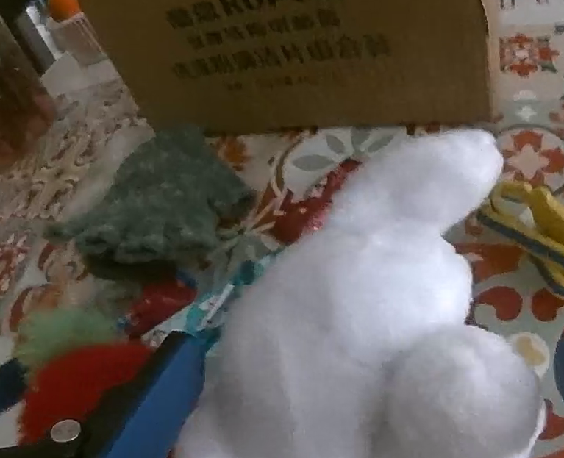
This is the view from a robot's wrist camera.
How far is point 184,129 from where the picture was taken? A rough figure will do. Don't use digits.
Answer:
eleven inches
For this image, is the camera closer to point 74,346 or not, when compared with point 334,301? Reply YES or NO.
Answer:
NO
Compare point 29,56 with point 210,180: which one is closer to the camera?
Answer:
point 210,180
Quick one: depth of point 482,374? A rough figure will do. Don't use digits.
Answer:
three inches
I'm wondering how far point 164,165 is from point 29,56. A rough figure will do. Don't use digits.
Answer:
seventy-eight inches
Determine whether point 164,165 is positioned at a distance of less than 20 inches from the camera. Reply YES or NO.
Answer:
YES
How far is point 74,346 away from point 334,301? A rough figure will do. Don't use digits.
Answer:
four inches
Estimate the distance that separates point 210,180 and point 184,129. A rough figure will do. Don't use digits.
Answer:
three inches
